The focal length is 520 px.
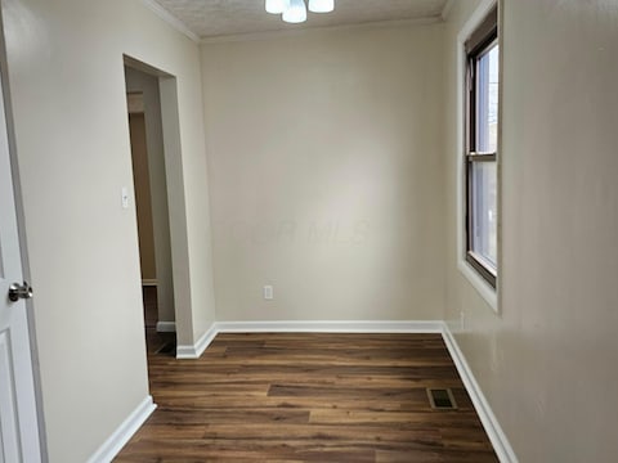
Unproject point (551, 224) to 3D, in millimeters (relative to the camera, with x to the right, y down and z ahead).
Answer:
(813, -24, 1771)

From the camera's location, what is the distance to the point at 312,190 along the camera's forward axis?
4274 mm

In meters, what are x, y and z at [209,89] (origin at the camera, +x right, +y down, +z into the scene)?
(-0.83, -1.17, 4.23)

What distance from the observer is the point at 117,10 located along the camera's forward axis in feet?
8.90

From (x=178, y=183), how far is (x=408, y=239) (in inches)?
74.4

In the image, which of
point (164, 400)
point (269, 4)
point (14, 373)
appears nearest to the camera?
point (14, 373)

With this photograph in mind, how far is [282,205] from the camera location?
4.31m

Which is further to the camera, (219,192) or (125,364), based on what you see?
(219,192)

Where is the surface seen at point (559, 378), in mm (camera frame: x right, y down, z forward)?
(812, 479, 1714)

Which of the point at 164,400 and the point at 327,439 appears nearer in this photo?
the point at 327,439

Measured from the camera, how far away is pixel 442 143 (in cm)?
412

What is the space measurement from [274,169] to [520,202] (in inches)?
97.0

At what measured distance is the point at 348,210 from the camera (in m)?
4.26

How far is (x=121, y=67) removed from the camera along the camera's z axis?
2.74m

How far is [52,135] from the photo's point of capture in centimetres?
212

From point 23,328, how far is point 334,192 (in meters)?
2.75

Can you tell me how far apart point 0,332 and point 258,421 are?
1.53 m

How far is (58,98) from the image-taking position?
7.11 feet

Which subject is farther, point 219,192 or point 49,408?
point 219,192

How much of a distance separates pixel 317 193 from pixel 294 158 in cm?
34

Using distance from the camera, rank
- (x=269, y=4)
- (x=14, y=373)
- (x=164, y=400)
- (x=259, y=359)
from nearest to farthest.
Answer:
1. (x=14, y=373)
2. (x=269, y=4)
3. (x=164, y=400)
4. (x=259, y=359)

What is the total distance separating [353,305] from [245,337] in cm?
95

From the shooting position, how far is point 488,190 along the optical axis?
314 centimetres
